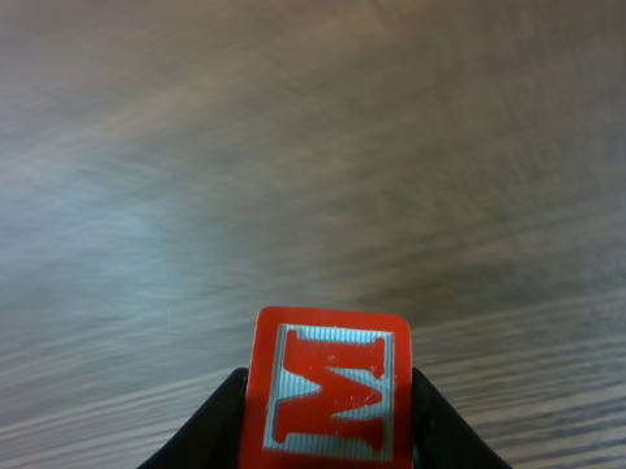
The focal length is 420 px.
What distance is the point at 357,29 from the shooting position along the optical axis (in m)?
0.13

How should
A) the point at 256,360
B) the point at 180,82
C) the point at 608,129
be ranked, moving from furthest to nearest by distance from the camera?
the point at 180,82 > the point at 608,129 > the point at 256,360

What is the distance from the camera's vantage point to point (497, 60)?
120 millimetres

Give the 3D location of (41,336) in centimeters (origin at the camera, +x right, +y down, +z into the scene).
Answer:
(-9.9, 3.7, 15.6)

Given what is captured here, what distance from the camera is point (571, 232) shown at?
0.12m

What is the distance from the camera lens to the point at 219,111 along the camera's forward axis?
138 millimetres

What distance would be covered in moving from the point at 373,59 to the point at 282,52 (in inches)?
1.14

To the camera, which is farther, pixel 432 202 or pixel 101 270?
pixel 101 270

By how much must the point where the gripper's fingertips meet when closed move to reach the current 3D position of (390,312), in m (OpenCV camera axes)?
(0.021, -0.011, 0.034)

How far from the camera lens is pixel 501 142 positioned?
120 millimetres

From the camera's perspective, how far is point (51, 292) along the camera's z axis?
154mm

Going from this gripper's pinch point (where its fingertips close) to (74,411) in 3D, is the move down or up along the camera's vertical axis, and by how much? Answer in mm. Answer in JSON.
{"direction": "down", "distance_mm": 29}

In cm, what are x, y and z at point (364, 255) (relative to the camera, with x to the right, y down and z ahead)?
(1.6, 0.7, 13.0)

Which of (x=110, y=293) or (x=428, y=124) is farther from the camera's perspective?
(x=110, y=293)

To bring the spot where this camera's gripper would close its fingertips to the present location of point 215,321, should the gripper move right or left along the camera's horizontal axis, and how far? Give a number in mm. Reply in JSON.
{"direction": "left", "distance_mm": 35}

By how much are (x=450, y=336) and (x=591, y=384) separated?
42mm

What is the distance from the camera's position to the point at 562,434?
120 millimetres

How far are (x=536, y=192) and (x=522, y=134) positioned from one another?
0.02m

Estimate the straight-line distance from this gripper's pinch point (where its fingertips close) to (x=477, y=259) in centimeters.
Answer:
6.0

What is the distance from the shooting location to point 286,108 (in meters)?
0.13

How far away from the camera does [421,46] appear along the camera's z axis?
0.407 feet

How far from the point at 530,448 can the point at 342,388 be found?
0.08 meters

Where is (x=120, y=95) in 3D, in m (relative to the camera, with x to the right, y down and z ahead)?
(-0.065, -0.047, 0.145)

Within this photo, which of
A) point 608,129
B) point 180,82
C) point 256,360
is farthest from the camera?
point 180,82

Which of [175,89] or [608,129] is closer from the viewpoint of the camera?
[608,129]

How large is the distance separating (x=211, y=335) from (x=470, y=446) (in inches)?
3.92
